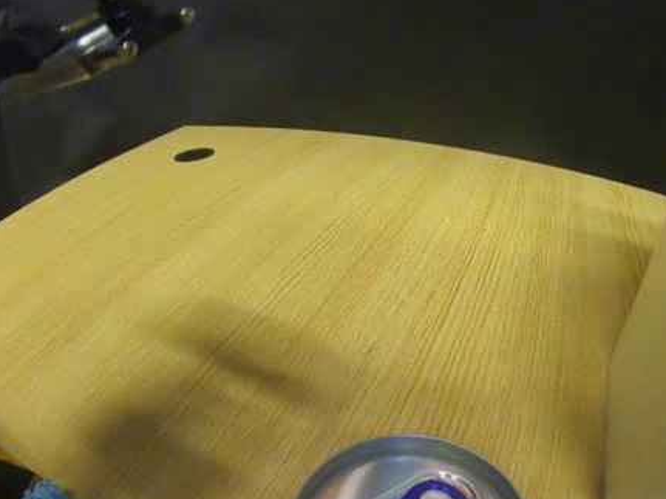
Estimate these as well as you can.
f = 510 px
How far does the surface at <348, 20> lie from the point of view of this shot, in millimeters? Roughly 559 millimeters
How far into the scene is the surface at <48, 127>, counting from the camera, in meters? Roughly 0.630 meters
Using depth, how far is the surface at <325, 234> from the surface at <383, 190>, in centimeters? Roughly 11.1 centimeters
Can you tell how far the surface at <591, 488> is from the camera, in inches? Roughly 7.6 inches
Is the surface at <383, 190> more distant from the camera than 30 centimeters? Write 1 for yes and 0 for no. 1
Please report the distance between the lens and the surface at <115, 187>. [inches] Roughly 22.5 inches
